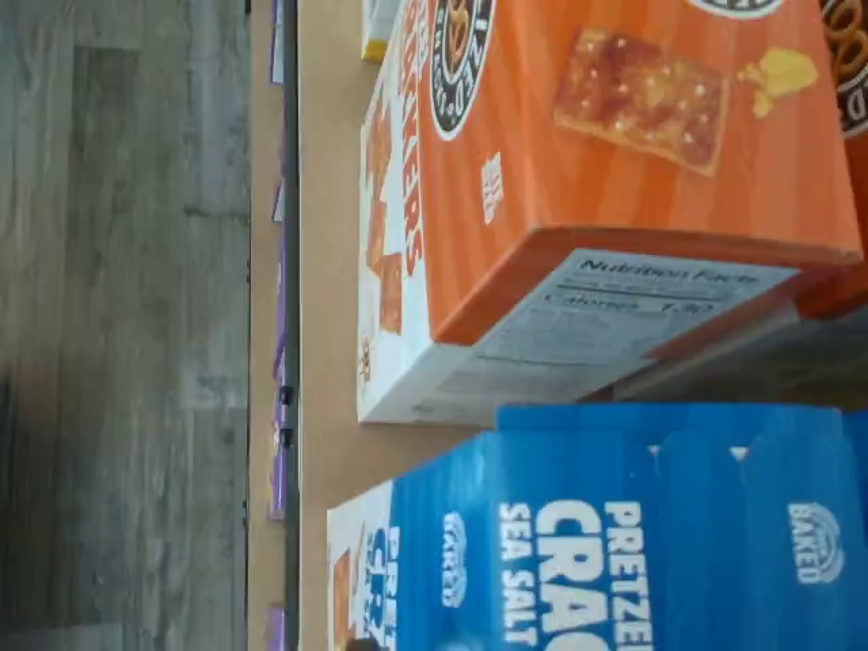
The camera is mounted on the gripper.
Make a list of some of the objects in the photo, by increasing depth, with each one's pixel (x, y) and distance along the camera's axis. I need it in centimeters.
orange cracker box: [560, 200], 14.9 cm
orange cracker box: [815, 347], 28.6 cm

